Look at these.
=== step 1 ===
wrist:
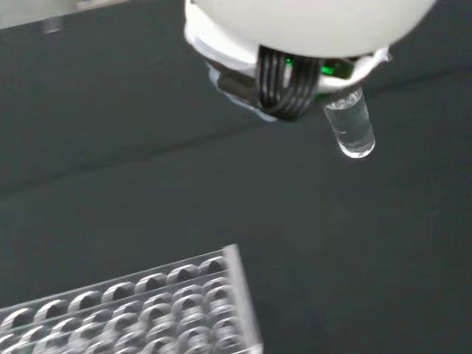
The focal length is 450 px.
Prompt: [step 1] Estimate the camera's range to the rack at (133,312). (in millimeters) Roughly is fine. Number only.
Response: 390

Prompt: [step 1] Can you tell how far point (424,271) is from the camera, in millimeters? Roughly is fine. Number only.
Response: 416

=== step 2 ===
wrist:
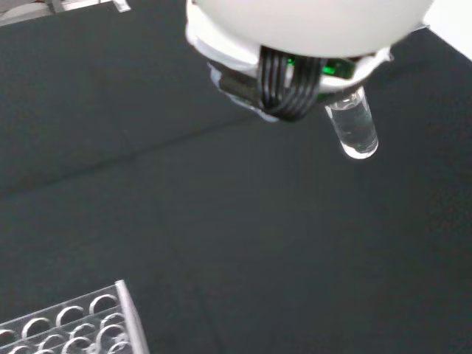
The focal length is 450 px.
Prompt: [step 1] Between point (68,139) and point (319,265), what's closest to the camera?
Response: point (319,265)

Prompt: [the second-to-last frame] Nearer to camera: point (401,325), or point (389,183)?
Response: point (401,325)

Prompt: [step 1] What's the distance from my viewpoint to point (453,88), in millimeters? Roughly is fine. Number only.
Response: 569

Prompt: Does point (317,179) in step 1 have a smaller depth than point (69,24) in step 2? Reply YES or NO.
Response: YES

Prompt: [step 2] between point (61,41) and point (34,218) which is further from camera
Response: point (61,41)

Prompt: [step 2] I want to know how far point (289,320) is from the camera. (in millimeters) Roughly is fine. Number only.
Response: 402

